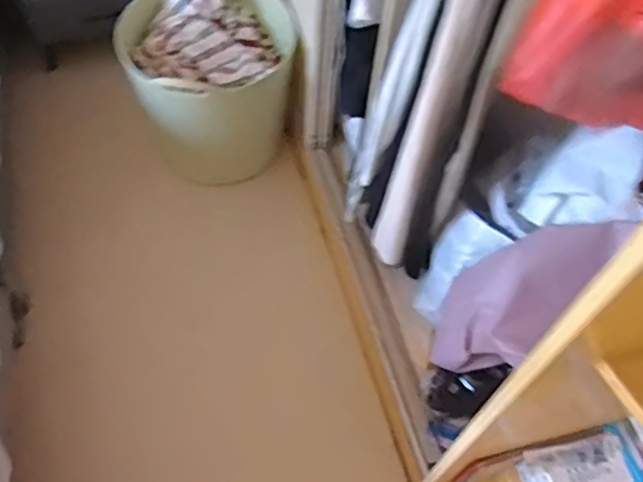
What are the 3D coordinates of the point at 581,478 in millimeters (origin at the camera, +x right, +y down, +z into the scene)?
(443, 409, 1075)

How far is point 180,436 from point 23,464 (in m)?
0.368

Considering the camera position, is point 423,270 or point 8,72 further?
point 8,72

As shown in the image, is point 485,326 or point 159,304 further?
point 159,304

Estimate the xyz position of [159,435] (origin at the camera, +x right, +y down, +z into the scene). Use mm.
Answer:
(-413, 494, 1546)

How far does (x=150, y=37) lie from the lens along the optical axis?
1.580 m

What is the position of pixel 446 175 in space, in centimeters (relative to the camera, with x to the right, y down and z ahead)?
(23.4, -12.2, 120.6)

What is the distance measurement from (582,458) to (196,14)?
133.7 cm

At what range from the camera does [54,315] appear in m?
1.560

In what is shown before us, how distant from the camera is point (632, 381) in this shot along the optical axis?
806mm

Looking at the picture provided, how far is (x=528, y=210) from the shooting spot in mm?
1193

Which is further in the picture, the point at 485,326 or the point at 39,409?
the point at 39,409

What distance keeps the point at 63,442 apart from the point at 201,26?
1.085m

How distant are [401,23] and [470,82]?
0.177m

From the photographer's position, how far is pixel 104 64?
1915 millimetres

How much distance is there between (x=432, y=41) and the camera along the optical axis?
3.380 ft

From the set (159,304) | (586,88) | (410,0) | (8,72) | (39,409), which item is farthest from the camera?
(8,72)

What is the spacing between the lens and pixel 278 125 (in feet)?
5.449

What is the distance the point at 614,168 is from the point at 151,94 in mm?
948

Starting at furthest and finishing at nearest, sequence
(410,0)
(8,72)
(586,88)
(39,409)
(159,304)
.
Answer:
1. (8,72)
2. (159,304)
3. (39,409)
4. (410,0)
5. (586,88)

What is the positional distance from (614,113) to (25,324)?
134.1cm

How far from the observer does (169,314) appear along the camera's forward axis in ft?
5.399

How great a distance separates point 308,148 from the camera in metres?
1.684
